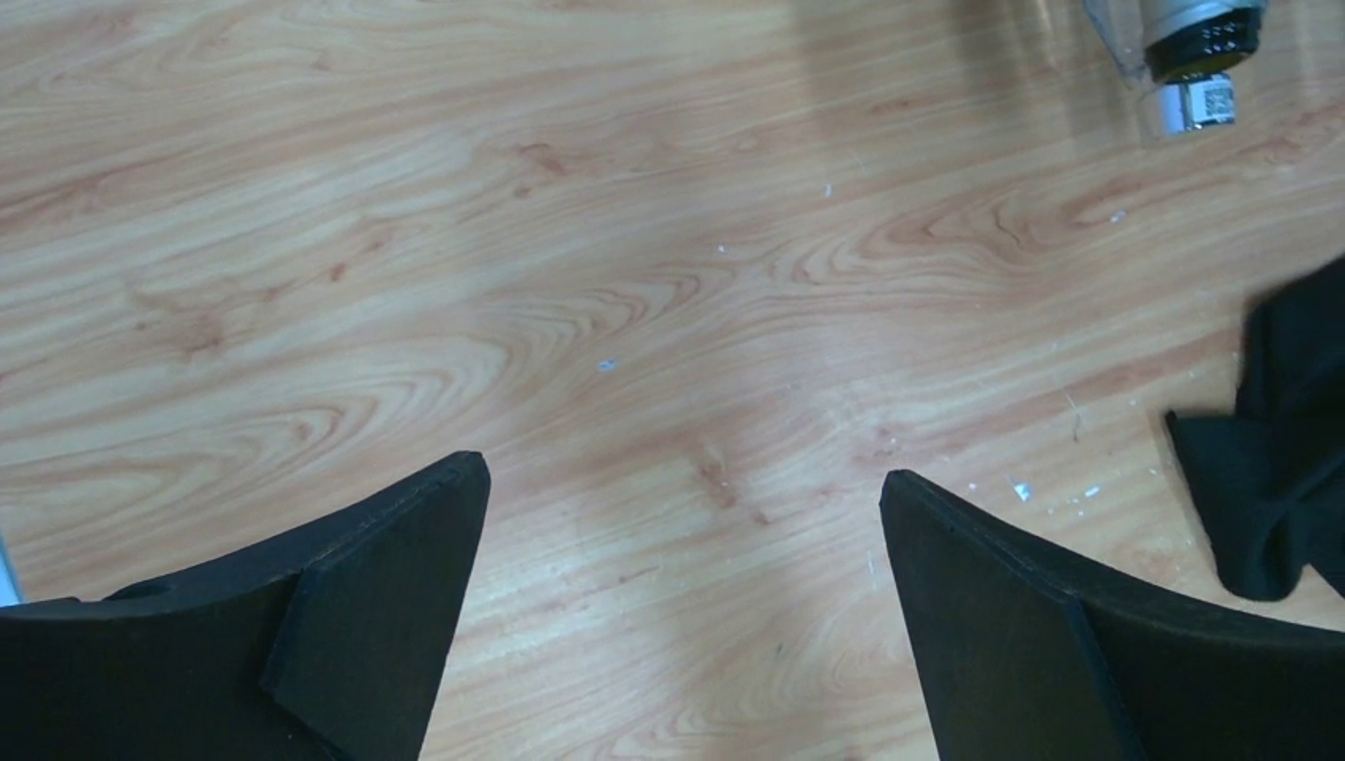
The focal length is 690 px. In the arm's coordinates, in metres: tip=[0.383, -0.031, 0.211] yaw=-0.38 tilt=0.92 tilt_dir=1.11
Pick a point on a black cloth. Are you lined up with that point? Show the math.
Black cloth: at (1263, 455)
Where the gripper would land if lowered straight down: (645, 440)
Error right in the image ≈ 0.320 m
Error up in the image ≈ -0.001 m
Image right, in the arm's axes = (cos(yaw), sin(yaw)) = (cos(-0.38), sin(-0.38)) = (0.929, -0.371)
Image up, in the arm's axes = (-sin(yaw), cos(yaw)) = (0.371, 0.929)
Move = error right × image right + error up × image up = 0.320 × (0.929, -0.371) + (-0.001) × (0.371, 0.929) = (0.297, -0.120) m
Goal = tip + move = (0.383, -0.031) + (0.297, -0.120) = (0.680, -0.151) m
Length of the move = √(0.297² + (-0.120)²) = 0.320 m
Lined up (within 0.02 m)? 0.320 ≥ 0.02, so no
